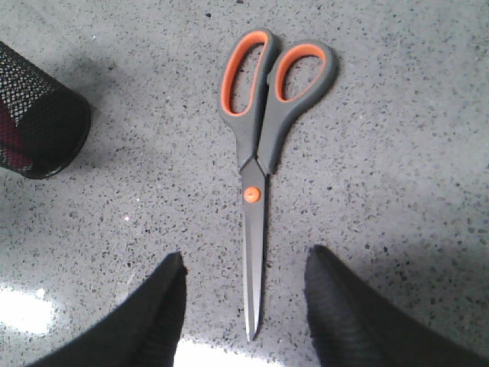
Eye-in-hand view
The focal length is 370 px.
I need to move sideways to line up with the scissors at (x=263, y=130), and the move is 1.2 centimetres right.
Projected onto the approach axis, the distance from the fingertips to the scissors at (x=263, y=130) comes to 13.4 centimetres.
